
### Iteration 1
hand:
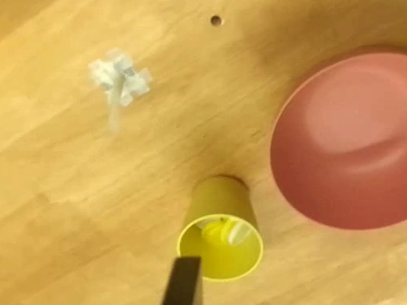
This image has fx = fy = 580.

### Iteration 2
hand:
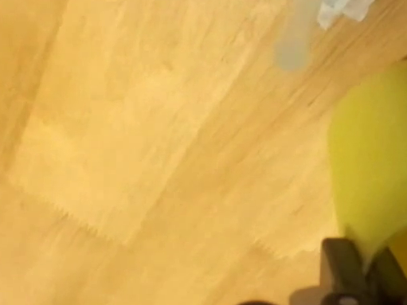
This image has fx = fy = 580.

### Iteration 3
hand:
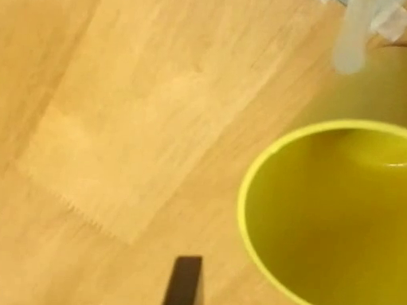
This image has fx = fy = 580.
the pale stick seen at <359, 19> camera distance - 15 centimetres
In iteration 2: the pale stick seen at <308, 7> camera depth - 15 centimetres
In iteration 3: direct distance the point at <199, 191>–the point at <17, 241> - 15 centimetres
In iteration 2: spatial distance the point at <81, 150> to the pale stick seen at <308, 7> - 19 centimetres
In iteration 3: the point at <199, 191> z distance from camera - 30 centimetres
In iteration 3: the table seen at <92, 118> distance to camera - 30 centimetres
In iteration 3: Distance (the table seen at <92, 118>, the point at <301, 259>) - 15 centimetres
